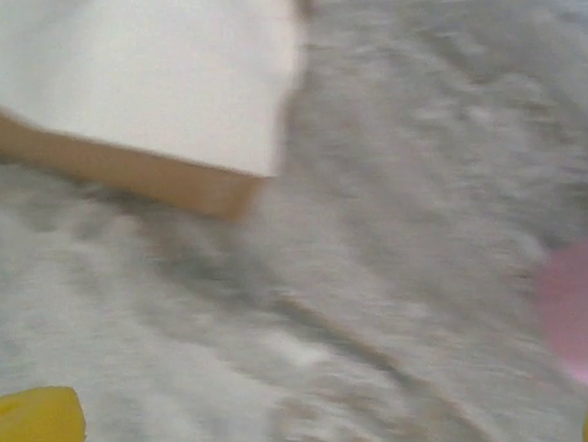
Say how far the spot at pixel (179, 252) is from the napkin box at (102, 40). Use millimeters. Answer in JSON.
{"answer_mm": 110}
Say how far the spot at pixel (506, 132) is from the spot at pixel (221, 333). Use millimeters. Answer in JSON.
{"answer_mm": 271}
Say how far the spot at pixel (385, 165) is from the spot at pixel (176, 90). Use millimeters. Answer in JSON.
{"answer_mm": 159}
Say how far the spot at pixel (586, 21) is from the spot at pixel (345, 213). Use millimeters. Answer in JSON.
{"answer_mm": 376}
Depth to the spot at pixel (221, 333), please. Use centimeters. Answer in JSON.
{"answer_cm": 26.5}
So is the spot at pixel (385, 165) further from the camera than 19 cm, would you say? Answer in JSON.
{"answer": true}
